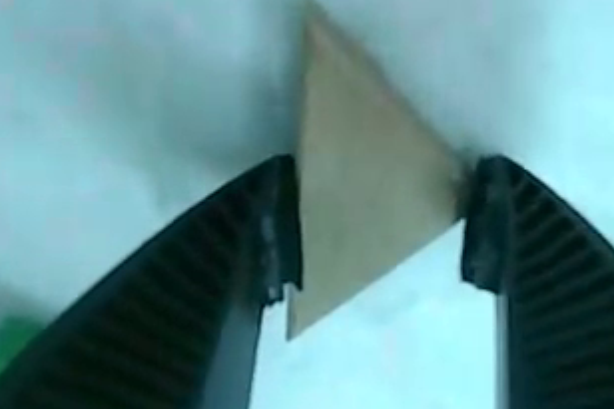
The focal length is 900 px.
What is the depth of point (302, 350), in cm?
13.5
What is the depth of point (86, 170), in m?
0.12
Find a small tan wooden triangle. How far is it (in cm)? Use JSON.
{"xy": [355, 172], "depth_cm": 11.7}
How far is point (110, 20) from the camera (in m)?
0.12
